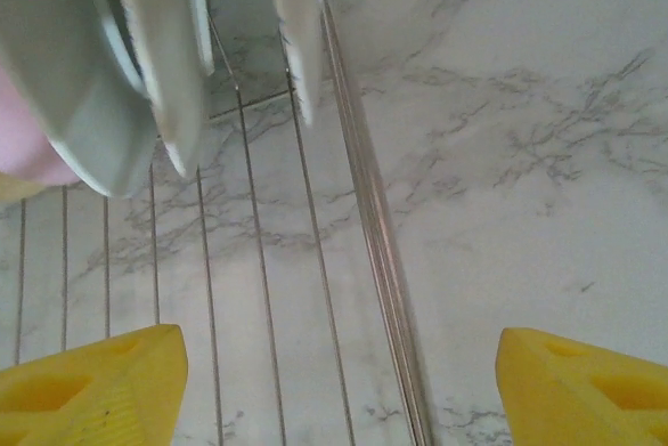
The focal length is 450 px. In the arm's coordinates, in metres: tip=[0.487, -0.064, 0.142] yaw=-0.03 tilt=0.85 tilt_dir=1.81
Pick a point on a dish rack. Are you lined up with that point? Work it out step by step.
Dish rack: at (68, 285)
Going straight down, the gripper lands at: (418, 353)
Gap right in the picture ≈ -0.214 m
Gap up in the picture ≈ 0.037 m
Picture right, in the arm's axes = (cos(yaw), sin(yaw)) = (cos(-0.03), sin(-0.03)) = (1.000, -0.030)
Picture up, in the arm's axes = (-sin(yaw), cos(yaw)) = (0.030, 1.000)
Move = gap right × picture right + gap up × picture up = -0.214 × (1.000, -0.030) + 0.037 × (0.030, 1.000) = (-0.213, 0.043) m
Target = tip + move = (0.487, -0.064) + (-0.213, 0.043) = (0.274, -0.021) m
Length of the move = √((-0.213)² + 0.043²) = 0.217 m
Lined up (within 0.02 m)? 0.217 ≥ 0.02, so no
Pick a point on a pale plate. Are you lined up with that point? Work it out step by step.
Pale plate: at (35, 11)
Going straight down, the gripper lands at: (418, 353)
Gap right in the picture ≈ -0.056 m
Gap up in the picture ≈ 0.066 m
Picture right, in the arm's axes = (cos(yaw), sin(yaw)) = (cos(-0.03), sin(-0.03)) = (1.000, -0.030)
Picture up, in the arm's axes = (-sin(yaw), cos(yaw)) = (0.030, 1.000)
Move = gap right × picture right + gap up × picture up = -0.056 × (1.000, -0.030) + 0.066 × (0.030, 1.000) = (-0.054, 0.068) m
Target = tip + move = (0.487, -0.064) + (-0.054, 0.068) = (0.433, 0.004) m
Length of the move = √((-0.054)² + 0.068²) = 0.087 m
Lined up (within 0.02 m)? 0.087 ≥ 0.02, so no
